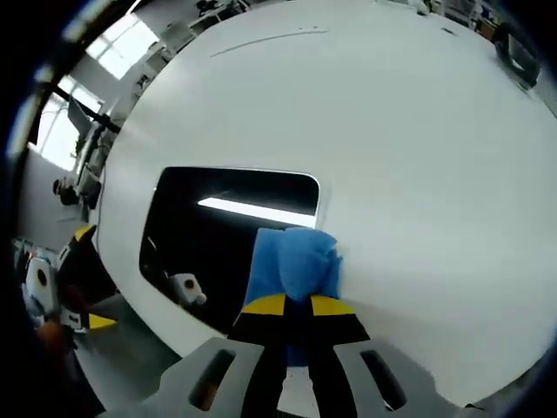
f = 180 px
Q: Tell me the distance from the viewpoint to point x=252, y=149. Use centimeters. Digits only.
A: 18.3
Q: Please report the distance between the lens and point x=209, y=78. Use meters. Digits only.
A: 0.267
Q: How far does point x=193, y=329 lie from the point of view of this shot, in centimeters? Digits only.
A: 15.4
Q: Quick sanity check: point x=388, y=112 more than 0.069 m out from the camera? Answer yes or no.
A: yes
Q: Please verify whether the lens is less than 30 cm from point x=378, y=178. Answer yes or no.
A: yes
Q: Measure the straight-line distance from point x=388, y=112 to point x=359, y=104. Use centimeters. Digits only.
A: 3.3
